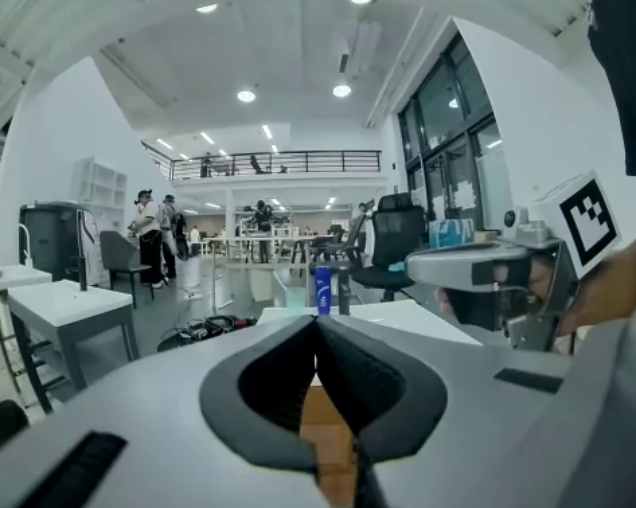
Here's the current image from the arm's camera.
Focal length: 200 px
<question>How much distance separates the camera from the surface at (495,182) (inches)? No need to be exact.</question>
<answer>Somewhere near 99 in.</answer>
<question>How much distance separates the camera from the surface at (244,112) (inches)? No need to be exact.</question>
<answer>Somewhere near 211 in.</answer>
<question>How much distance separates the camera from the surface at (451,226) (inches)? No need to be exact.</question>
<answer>Somewhere near 86 in.</answer>
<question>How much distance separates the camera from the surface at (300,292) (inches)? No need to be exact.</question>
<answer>Somewhere near 28 in.</answer>
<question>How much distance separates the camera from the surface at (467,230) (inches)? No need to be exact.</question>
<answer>Somewhere near 85 in.</answer>
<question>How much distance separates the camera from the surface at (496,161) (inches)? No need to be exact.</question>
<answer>Somewhere near 94 in.</answer>
